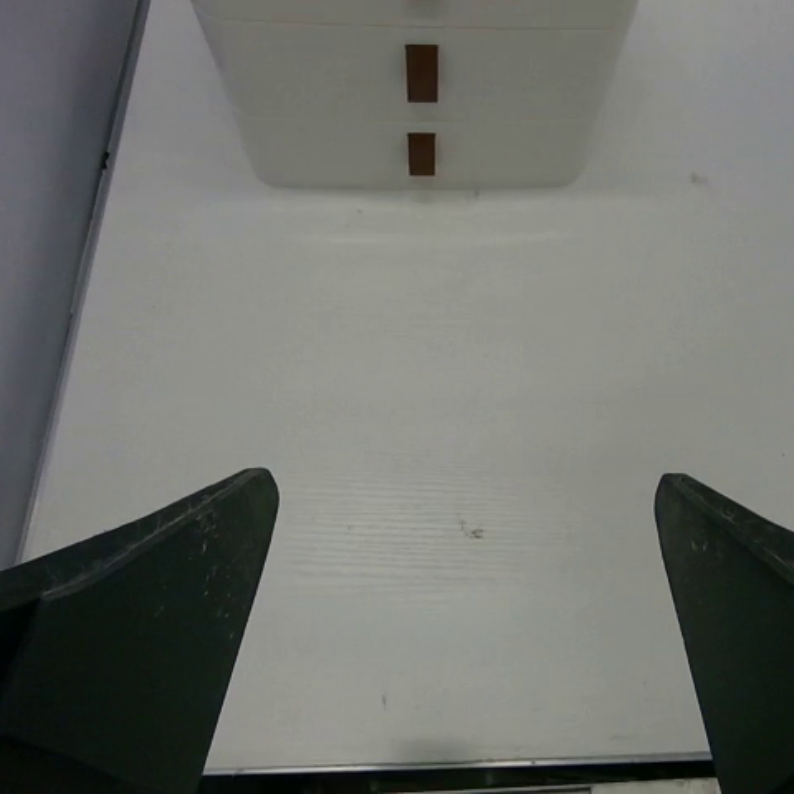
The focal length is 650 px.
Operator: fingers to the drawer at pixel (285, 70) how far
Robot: Around 36.0 centimeters.
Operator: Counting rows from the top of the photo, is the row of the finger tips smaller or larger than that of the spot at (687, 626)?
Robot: Smaller.
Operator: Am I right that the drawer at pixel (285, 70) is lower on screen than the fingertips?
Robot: No.
